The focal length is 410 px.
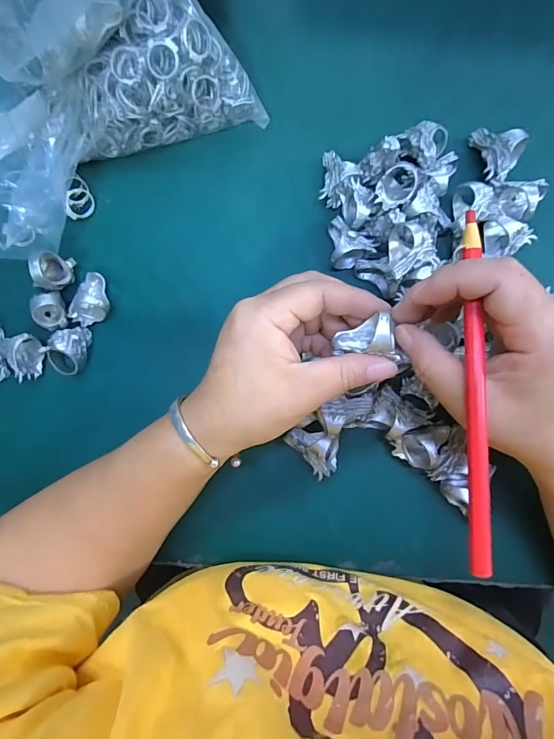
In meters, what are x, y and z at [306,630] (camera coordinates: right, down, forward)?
(0.015, 0.130, 0.205)

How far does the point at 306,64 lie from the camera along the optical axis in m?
0.323

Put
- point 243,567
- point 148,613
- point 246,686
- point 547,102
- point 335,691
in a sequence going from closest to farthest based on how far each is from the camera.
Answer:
point 246,686 → point 335,691 → point 148,613 → point 243,567 → point 547,102

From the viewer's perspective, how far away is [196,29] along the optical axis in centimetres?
27.1

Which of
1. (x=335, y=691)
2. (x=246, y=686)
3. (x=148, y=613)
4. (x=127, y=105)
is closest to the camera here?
(x=246, y=686)

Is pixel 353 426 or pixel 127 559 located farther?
pixel 353 426

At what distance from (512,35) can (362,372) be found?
1.024ft

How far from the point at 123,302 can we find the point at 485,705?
1.056ft

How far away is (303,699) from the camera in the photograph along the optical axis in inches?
6.84

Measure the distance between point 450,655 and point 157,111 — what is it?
377 mm

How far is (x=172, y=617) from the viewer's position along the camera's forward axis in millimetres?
201

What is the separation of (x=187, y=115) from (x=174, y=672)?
0.342m

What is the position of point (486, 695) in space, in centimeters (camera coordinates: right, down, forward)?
(9.4, 14.6, 18.3)

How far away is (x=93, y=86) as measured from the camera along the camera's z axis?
0.909 feet

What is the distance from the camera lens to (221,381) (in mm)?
212

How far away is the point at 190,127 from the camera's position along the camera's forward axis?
31.2 centimetres

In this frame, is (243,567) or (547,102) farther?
(547,102)

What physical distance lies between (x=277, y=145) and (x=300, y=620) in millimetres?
320

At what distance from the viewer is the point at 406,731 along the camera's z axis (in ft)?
0.545

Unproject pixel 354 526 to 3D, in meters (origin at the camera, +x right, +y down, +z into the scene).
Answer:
(0.054, 0.109, 0.285)

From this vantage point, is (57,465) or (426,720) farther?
(57,465)

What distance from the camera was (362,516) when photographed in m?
0.285

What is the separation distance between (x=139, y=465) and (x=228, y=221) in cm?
19.5
